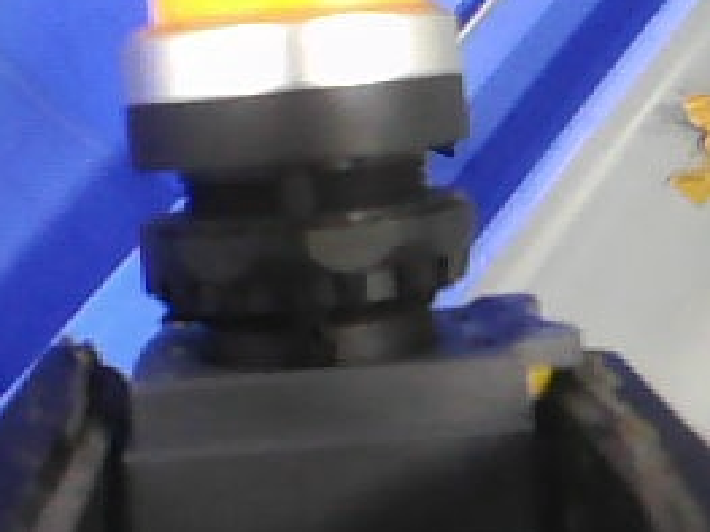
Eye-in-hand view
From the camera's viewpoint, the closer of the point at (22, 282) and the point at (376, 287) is the point at (376, 287).
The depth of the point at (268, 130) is 11.0 cm.
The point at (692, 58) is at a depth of 126.1 cm.
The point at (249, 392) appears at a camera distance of 11.0 cm.
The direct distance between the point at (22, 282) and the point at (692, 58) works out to 99.3 cm.
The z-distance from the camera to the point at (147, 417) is 11.0 cm.
